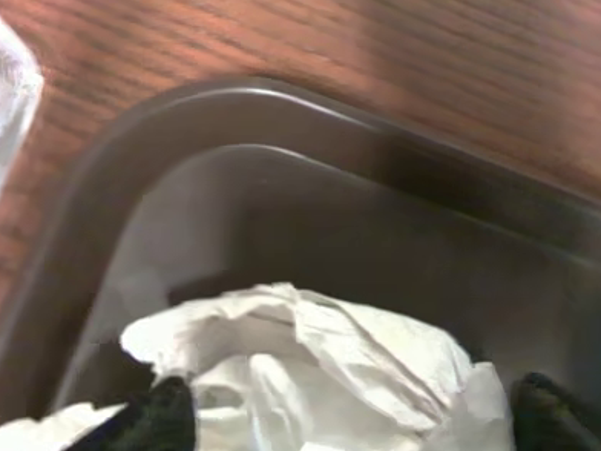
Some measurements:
**Question:** the depth at the surface at (115, 441) (cm)? Digits only.
**Answer:** 7.5

**Question:** Where in the image do you see the crumpled white tissue, and how far from the camera (in cm)?
**Answer:** (316, 356), 11.3 cm

**Question:** Locate the brown serving tray and estimate the distance from the camera (cm).
**Answer:** (361, 135), 13.6 cm

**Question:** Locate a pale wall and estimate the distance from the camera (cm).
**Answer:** not in view

